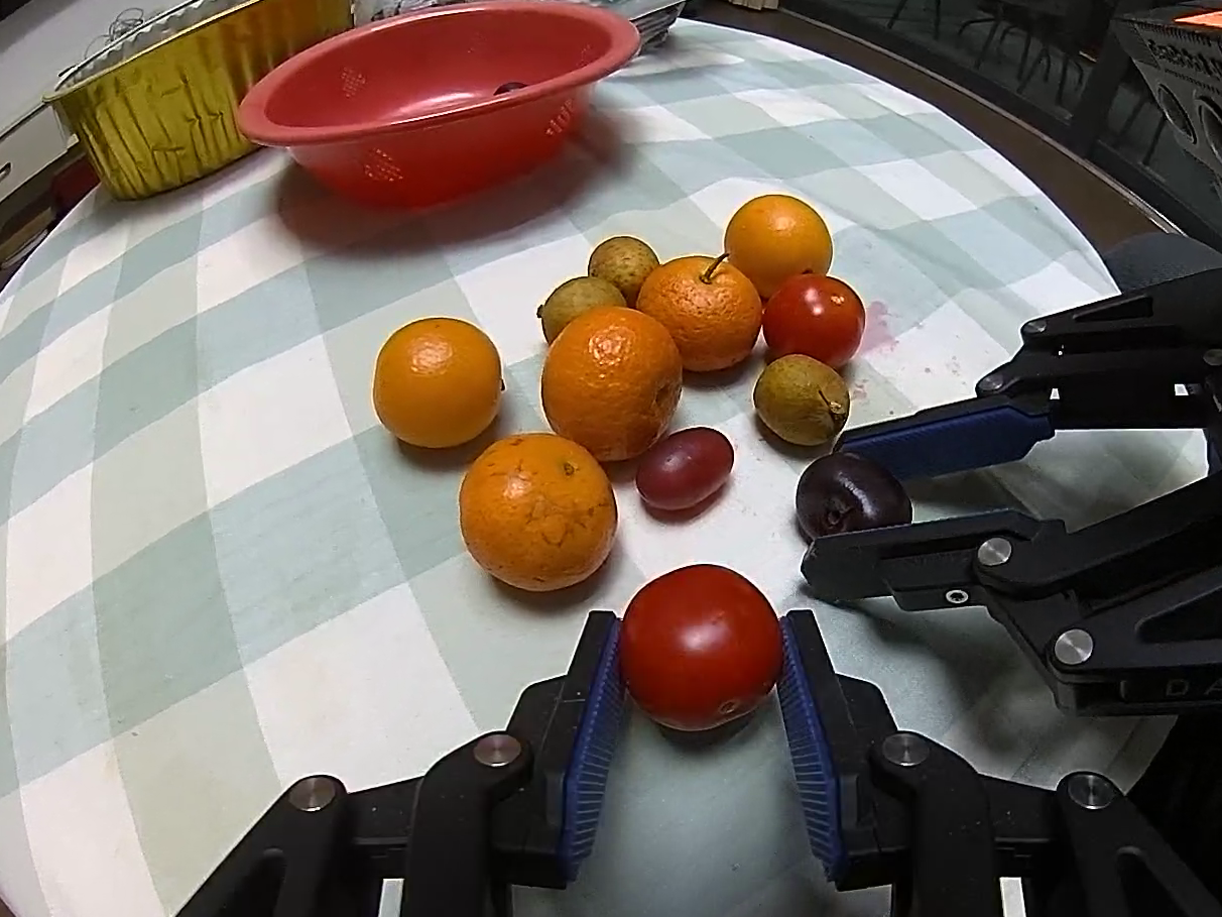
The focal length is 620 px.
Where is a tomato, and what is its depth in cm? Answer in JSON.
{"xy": [701, 645], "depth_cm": 10.4}
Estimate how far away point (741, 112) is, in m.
0.319
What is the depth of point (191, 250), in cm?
21.1
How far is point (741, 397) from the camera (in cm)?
18.9
